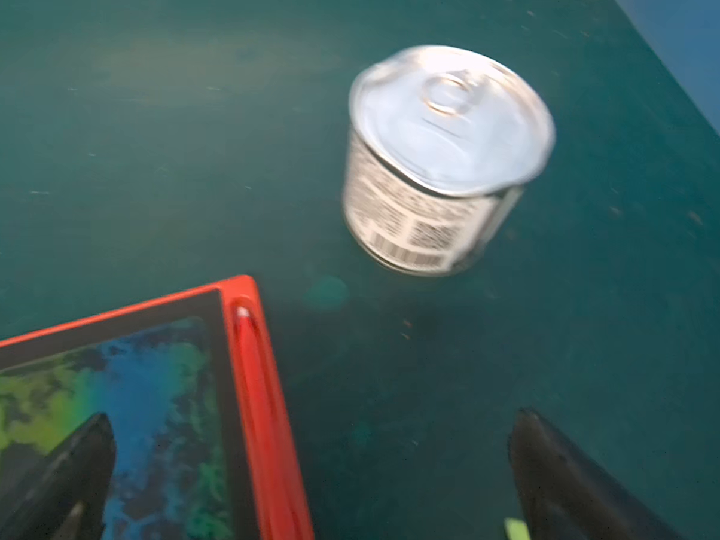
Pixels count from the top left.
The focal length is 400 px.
Q: distance from camera to the tin can seen at [451, 125]? Round it.
A: I'd estimate 0.17 m.
Q: How wide is the tin can seen at [451, 125] where the fingers would close on it? Round it.
A: 0.08 m wide.
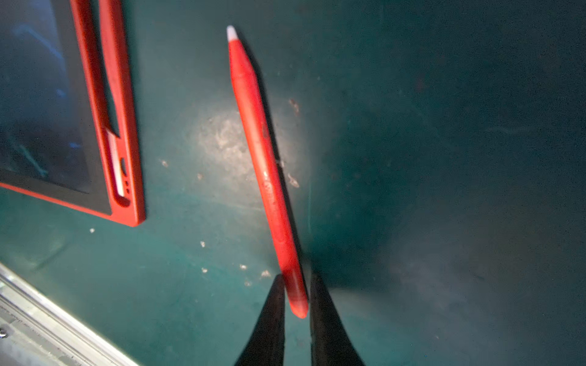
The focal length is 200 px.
Q: distance from camera to the red stylus seen at [245, 83]? Round it.
A: I'd estimate 0.07 m.
